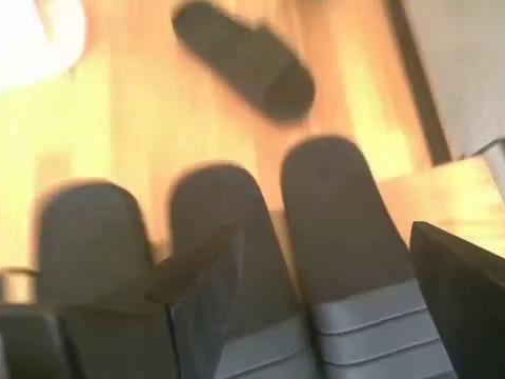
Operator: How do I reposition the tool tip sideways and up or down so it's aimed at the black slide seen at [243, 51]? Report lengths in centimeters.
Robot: left: 8.0 centimetres, up: 6.6 centimetres
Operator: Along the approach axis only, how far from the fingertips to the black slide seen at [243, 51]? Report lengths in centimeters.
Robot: 38.1 centimetres
